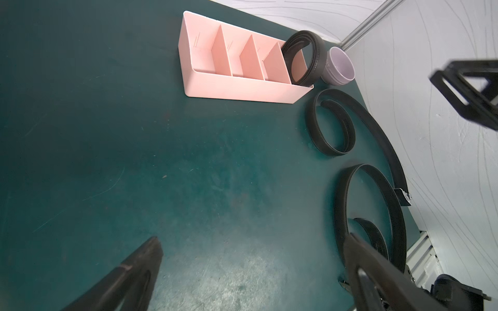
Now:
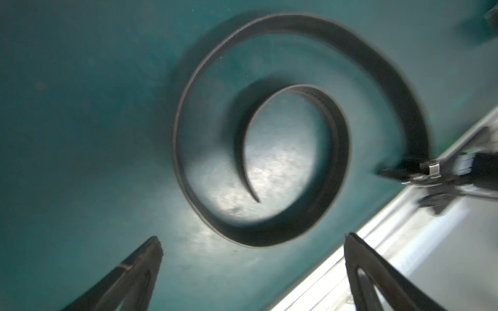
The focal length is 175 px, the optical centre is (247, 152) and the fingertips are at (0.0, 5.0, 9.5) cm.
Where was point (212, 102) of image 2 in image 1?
[242, 206]
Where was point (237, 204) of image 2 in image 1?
[243, 283]
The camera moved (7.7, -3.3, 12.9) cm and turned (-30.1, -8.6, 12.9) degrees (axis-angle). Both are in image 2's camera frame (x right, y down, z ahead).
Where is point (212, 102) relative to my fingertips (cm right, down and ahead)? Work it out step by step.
Same point in image 1: (242, 206)
Lens distortion: small
With the camera's turn undone = (242, 206) rotated by (30.1, 8.6, -12.9) degrees = (270, 109)
Disparity in x = 270 - 212 = 58 px
Pixels from centre = 270 - 247 = 23 px
Depth = (focal length × move right - pixels from centre × move ahead) / disparity = (175 × 7.7 - 23 × 12.9) / 58 = (1347.5 - 296.7) / 58 = 1050.8 / 58 = 18.1 cm
Right of the camera ≈ -3.6 cm
Down from the camera ≈ -4.8 cm
From the fingertips = (right, down, depth) - fingertips = (-3.6, -4.8, 18.1) - (0.0, 5.0, 9.5) = (-3.6, -9.8, 8.6) cm
Between the fingers? no
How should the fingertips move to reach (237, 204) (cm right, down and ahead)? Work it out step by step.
Same point in image 1: (243, 283)
Lens distortion: small
With the camera's turn undone = (243, 283) rotated by (30.1, 8.6, -12.9) degrees = (283, 170)
Disparity in x = 283 - 237 = 46 px
Pixels from centre = 283 - 247 = 36 px
Depth = (focal length × move right - pixels from centre × move ahead) / disparity = (175 × 7.7 - 36 × 12.9) / 46 = (1347.5 - 464.4) / 46 = 883.1 / 46 = 19.2 cm
Right of the camera ≈ -1.0 cm
Down from the camera ≈ 5.5 cm
From the fingertips = (right, down, depth) - fingertips = (-1.0, 5.5, 19.2) - (0.0, 5.0, 9.5) = (-1.0, 0.5, 9.7) cm
Between the fingers? no
